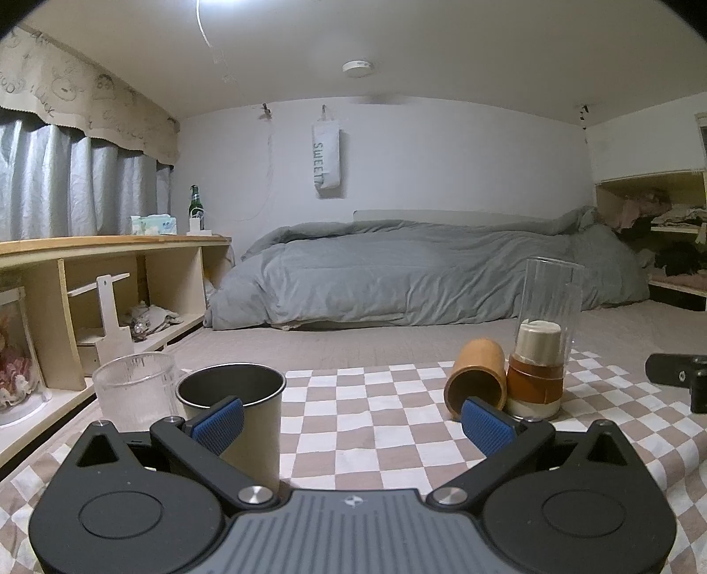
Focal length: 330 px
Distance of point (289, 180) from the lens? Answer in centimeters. 137.0 centimeters
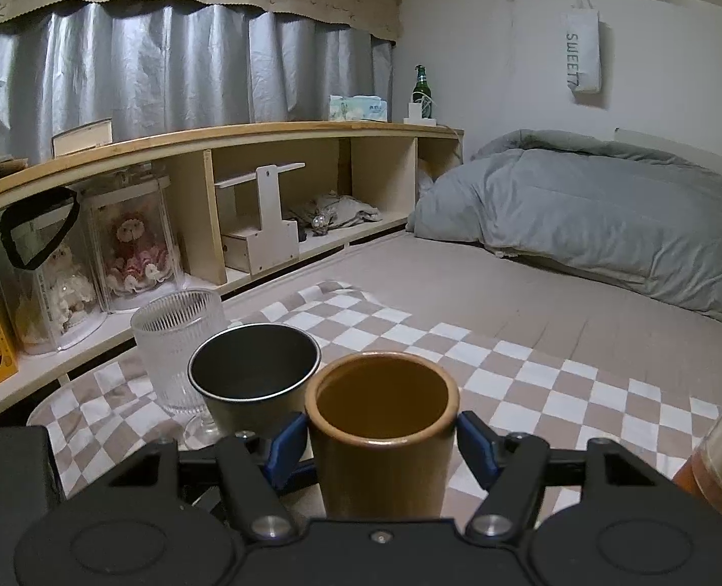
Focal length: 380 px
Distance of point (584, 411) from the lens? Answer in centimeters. 29.6 centimeters
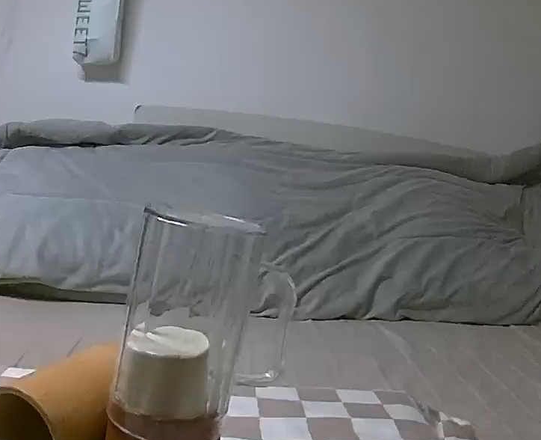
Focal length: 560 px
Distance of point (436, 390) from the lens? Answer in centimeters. 75.4 centimeters
